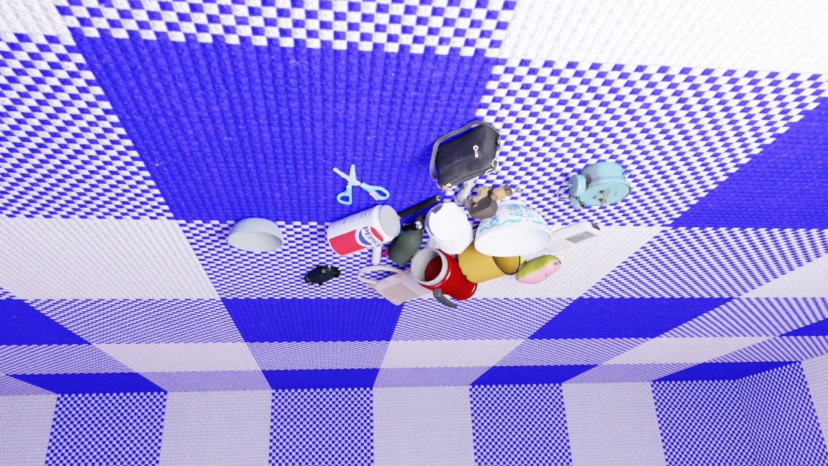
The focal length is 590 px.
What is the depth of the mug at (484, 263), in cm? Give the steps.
Opposite edges: (457, 255), (515, 273)
Physical span ≈ 12.6 cm
Span in pixels = √((515 − 457)² + (273 − 255)²) = 61 px
Depth = focal length × physical span ÷ span in pixels = 590 × 12.6 ÷ 61 = 121.9 cm
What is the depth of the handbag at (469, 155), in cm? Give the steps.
Opposite edges: (429, 168), (500, 139)
Physical span ≈ 11.4 cm
Span in pixels = √((500 − 429)² + (168 − 139)²) = 77 px
Depth = focal length × physical span ÷ span in pixels = 590 × 11.4 ÷ 77 = 87.4 cm
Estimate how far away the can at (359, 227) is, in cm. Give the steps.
Opposite edges: (329, 244), (399, 217)
Physical span ≈ 14.2 cm
Span in pixels = √((399 − 329)² + (244 − 217)²) = 75 px
Depth = focal length × physical span ÷ span in pixels = 590 × 14.2 ÷ 75 = 111.7 cm
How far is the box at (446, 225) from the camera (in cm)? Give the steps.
Opposite edges: (451, 202), (451, 255)
Physical span ≈ 9.9 cm
Span in pixels = 255 − 202 = 53 px
Depth = focal length × physical span ÷ span in pixels = 590 × 9.9 ÷ 53 = 110.2 cm
